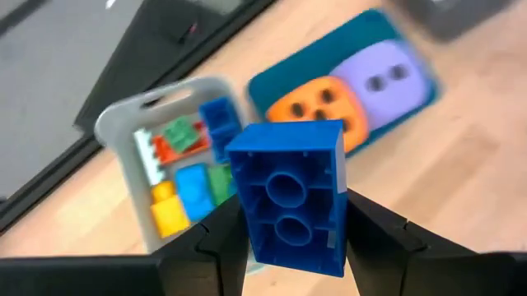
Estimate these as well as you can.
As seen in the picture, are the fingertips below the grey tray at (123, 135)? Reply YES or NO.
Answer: YES
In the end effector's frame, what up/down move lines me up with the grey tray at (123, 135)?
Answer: Down by 1.0 inches
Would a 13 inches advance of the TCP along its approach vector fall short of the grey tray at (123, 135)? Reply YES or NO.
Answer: NO
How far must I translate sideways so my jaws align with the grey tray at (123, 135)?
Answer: Left by 6.3 inches
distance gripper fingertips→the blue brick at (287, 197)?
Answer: 1.1 inches
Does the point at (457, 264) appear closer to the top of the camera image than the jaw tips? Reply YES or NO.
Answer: NO
